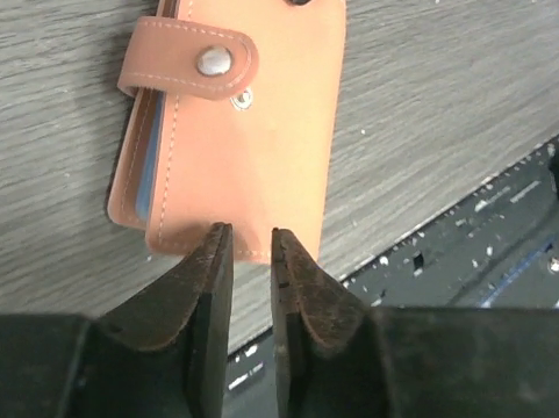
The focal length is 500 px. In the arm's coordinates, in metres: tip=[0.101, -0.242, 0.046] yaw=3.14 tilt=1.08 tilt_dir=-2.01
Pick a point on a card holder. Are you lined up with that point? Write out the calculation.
Card holder: at (231, 65)
Going straight down, the gripper lands at: (236, 238)
Offset right in the image ~ -0.014 m
Offset up in the image ~ 0.048 m
Image right, in the arm's axes = (cos(yaw), sin(yaw)) = (cos(3.14), sin(3.14)) = (-1.000, 0.002)
Image up, in the arm's axes = (-sin(yaw), cos(yaw)) = (-0.002, -1.000)
Move = offset right * image right + offset up * image up = -0.014 * (-1.000, 0.002) + 0.048 * (-0.002, -1.000) = (0.014, -0.048) m
Goal = tip + move = (0.101, -0.242) + (0.014, -0.048) = (0.115, -0.290) m
Length of the move = sqrt(0.014**2 + (-0.048)**2) = 0.050 m
Lined up (within 0.02 m)? 0.050 >= 0.02, so no
